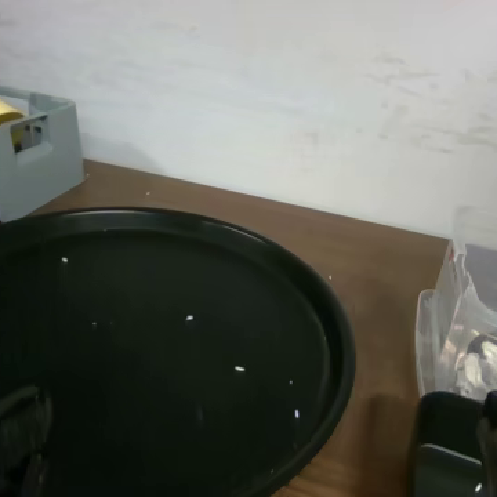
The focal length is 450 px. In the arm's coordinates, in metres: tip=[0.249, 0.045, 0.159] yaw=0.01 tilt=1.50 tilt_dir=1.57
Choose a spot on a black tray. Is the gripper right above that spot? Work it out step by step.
Black tray: pixel (142, 309)
Where the gripper would land: below the picture
Offset right in the picture ≈ -0.084 m
Offset up in the picture ≈ 0.244 m
Picture right, in the arm's axes = (cos(yaw), sin(yaw)) = (cos(0.01), sin(0.01)) = (1.000, 0.010)
Picture up, in the arm's axes = (-sin(yaw), cos(yaw)) = (-0.010, 1.000)
Move = offset right × picture right + offset up × picture up = -0.084 × (1.000, 0.010) + 0.244 × (-0.010, 1.000) = (-0.086, 0.243) m
Goal = tip + move = (0.249, 0.045) + (-0.086, 0.243) = (0.163, 0.288) m
Distance to move = √((-0.086)² + 0.243²) = 0.258 m
Lined up (within 0.02 m)? 0.258 ≥ 0.02, so no
